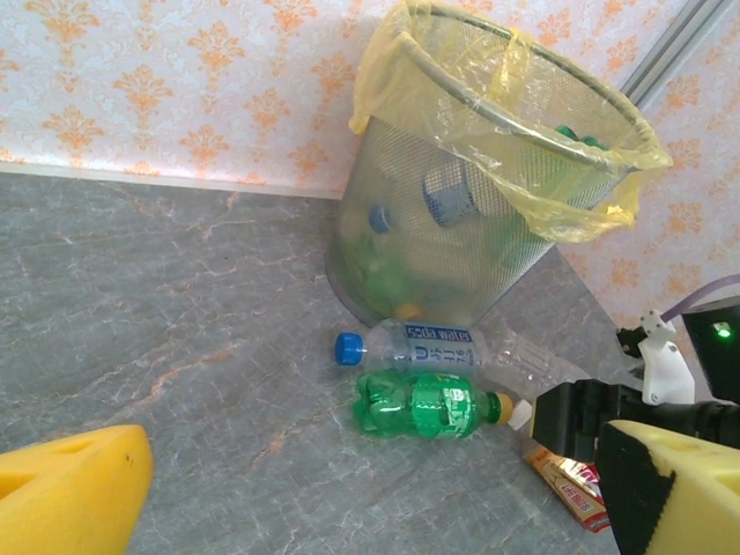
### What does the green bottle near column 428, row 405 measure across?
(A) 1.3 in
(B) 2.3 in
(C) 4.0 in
B

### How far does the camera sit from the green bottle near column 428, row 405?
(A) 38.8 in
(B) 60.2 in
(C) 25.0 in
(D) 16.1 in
D

